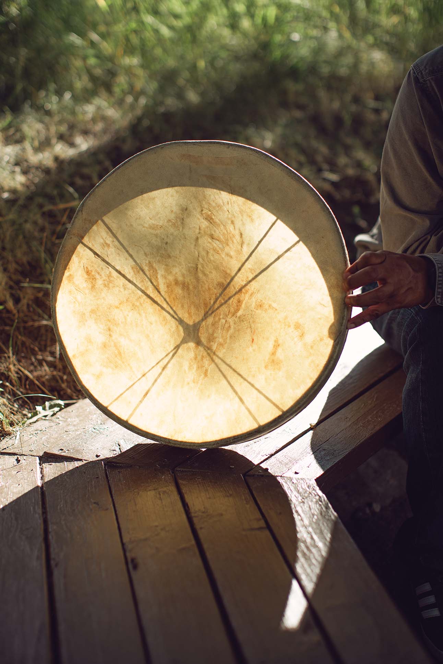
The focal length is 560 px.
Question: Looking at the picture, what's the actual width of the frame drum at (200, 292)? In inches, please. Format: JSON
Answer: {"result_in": 16.2}

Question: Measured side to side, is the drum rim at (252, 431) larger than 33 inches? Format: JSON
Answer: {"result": false}

